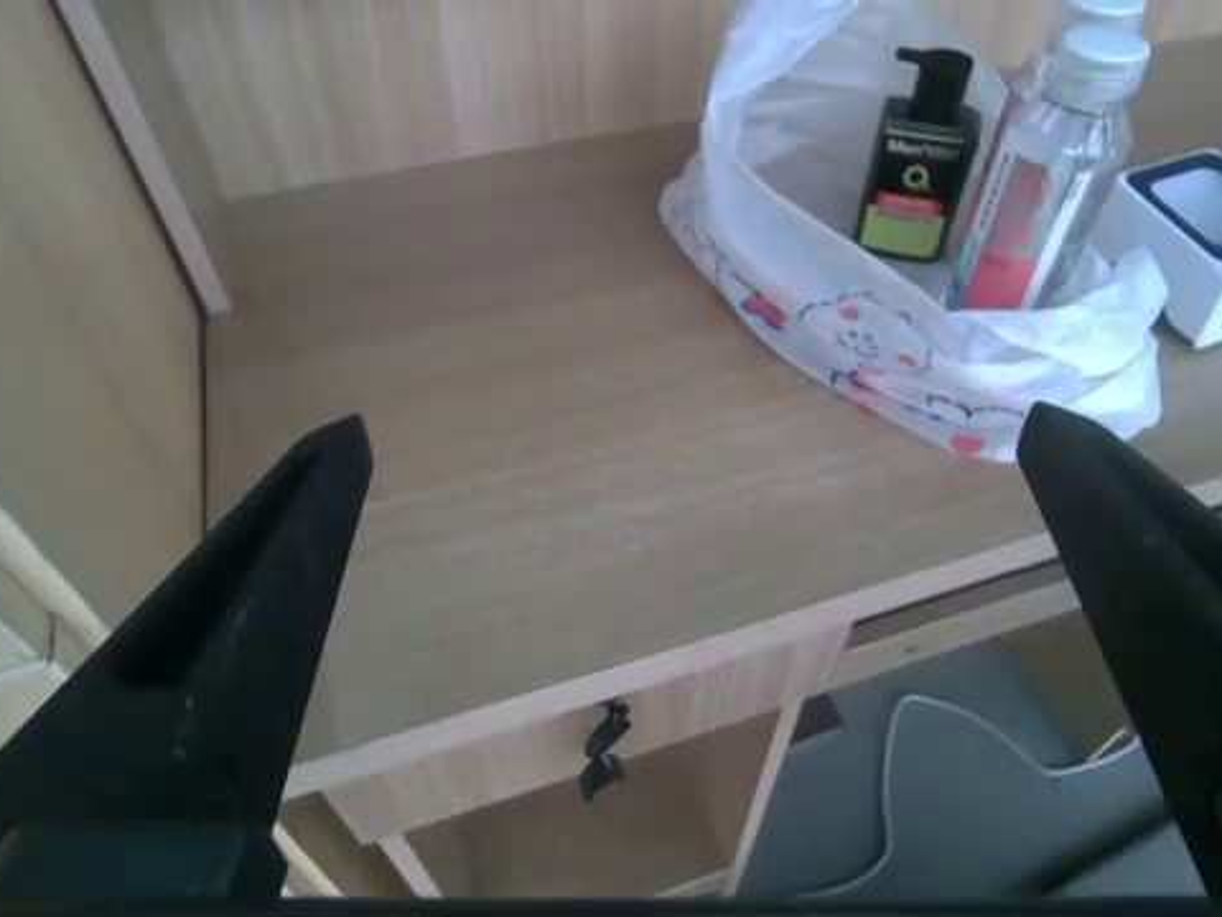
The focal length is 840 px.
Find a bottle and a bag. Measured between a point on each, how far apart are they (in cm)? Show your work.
Bottle: pixel (1062, 143), depth ~ 38.0 cm
Bag: pixel (950, 370), depth ~ 41.2 cm
Difference in the image plane ~ 10.8 cm
Depth difference = 41.2 - 38.0 = 3.2 cm
Straight-line distance = sqrt(difference in the image plane**2 + depth difference**2) = sqrt(10.8**2 + 3.2**2) = 11.3 cm
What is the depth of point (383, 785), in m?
0.416
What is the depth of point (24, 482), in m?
0.245
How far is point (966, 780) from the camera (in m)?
1.051
